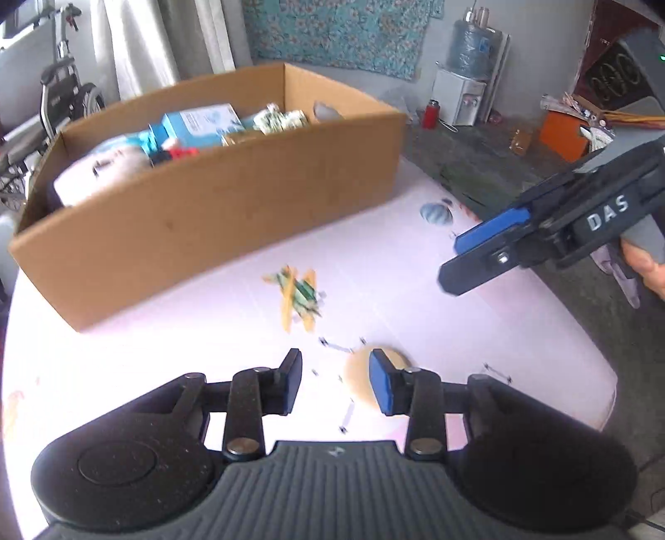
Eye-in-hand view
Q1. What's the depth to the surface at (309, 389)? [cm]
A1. I'd estimate 20.8 cm.

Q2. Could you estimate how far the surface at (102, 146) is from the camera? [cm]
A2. It's roughly 29.8 cm from the lens.

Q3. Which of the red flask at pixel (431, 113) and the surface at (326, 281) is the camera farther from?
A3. The red flask at pixel (431, 113) is further.

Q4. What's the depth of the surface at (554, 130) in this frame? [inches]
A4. The surface at (554, 130) sits about 69.7 in away.

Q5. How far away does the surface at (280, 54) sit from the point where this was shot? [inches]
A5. That's 47.1 in.

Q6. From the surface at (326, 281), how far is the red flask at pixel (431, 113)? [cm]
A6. Estimated: 179.3 cm.

